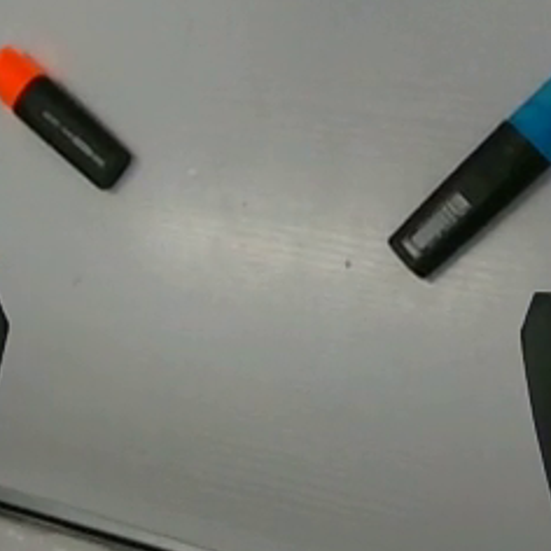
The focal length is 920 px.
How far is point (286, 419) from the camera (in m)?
0.41
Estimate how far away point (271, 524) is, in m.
0.40
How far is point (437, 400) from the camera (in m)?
0.38
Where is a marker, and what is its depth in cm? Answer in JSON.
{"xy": [540, 134], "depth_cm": 37.4}
